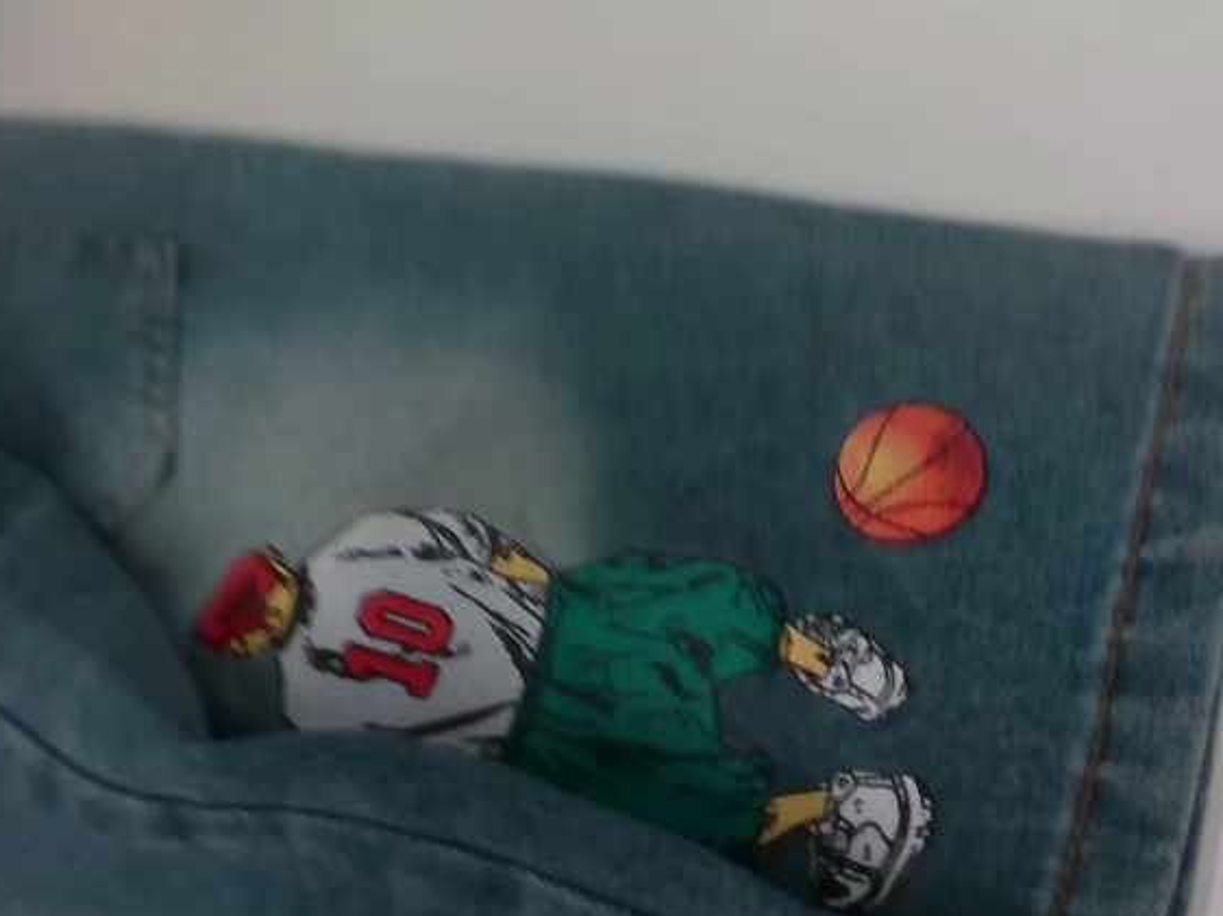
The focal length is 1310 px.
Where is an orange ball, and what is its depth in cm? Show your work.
Pixel: (912, 471)
Opposite edges: (836, 473), (986, 473)
Size in pixels = 986 − 836 = 150 px
True size ≈ 2.7 cm
Depth = focal length × true size / size in pixels = 1310 × 2.7 / 150 = 23.6 cm
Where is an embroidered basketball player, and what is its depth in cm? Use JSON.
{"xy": [549, 677], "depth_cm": 26.9}
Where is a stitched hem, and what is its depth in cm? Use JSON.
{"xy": [1137, 655], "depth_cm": 21.9}
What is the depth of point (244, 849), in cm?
25.7
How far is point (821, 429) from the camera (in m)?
0.256
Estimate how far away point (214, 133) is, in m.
0.373
